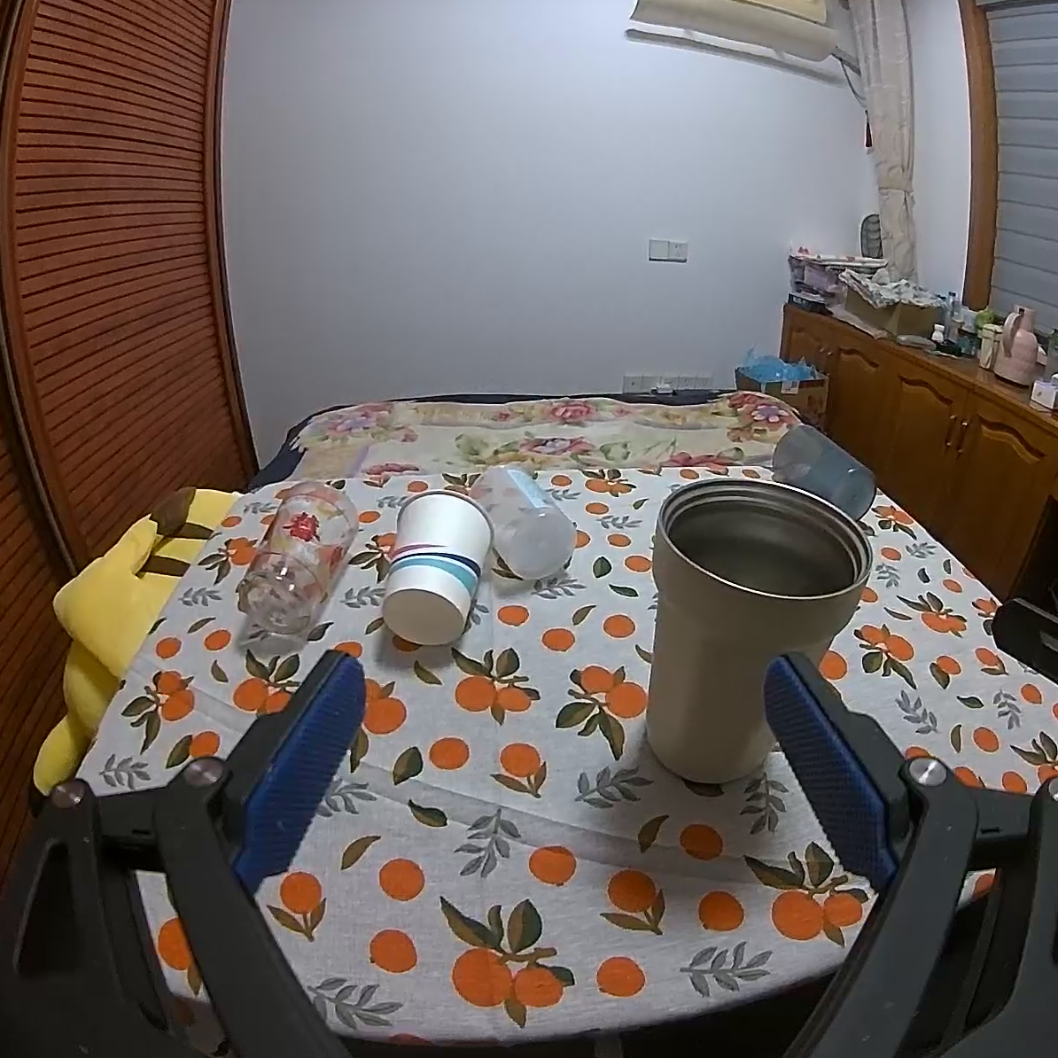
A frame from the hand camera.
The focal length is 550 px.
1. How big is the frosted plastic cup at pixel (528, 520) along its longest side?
The overall length of the frosted plastic cup at pixel (528, 520) works out to 9.4 centimeters.
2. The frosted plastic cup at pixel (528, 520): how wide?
The span of the frosted plastic cup at pixel (528, 520) from edge to edge is 5.1 centimeters.
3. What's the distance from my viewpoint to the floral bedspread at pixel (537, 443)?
The distance between the lens and the floral bedspread at pixel (537, 443) is 129.4 centimeters.
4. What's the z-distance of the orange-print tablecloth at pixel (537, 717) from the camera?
Looking through the camera, the orange-print tablecloth at pixel (537, 717) is about 28.3 centimeters away.
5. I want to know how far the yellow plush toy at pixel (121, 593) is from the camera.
The yellow plush toy at pixel (121, 593) lies at roughly 42.9 centimeters from the camera.
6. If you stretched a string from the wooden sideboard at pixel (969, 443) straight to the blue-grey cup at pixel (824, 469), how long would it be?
The direct distance between the wooden sideboard at pixel (969, 443) and the blue-grey cup at pixel (824, 469) works out to 126.5 centimeters.
